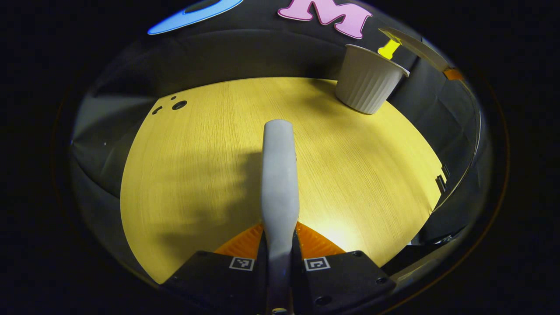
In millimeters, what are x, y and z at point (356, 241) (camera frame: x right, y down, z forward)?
(120, 143, 156)

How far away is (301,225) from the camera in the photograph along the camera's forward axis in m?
0.125

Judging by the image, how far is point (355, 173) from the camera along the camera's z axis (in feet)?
0.736

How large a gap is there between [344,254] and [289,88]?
438 millimetres

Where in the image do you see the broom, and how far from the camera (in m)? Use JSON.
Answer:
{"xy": [279, 175], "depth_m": 0.115}

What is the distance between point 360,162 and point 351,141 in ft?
0.184

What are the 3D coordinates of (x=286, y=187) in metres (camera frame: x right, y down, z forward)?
(0.006, 0.025, 0.110)

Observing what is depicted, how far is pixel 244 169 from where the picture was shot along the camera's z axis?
21.0 cm

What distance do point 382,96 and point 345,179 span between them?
26.3cm

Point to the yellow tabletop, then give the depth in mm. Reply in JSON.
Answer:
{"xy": [197, 166], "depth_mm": 205}

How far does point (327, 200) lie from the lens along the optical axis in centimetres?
19.4

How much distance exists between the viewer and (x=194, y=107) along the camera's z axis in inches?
11.29

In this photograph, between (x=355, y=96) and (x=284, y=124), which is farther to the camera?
(x=355, y=96)

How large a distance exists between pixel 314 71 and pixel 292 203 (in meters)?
0.508

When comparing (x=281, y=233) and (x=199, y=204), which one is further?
(x=199, y=204)

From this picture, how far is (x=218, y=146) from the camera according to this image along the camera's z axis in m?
0.231

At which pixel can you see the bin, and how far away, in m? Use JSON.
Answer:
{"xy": [367, 81], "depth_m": 0.227}

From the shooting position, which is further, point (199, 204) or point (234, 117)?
point (234, 117)

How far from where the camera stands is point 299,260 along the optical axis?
74 millimetres

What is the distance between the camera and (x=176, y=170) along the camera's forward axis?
0.195 metres
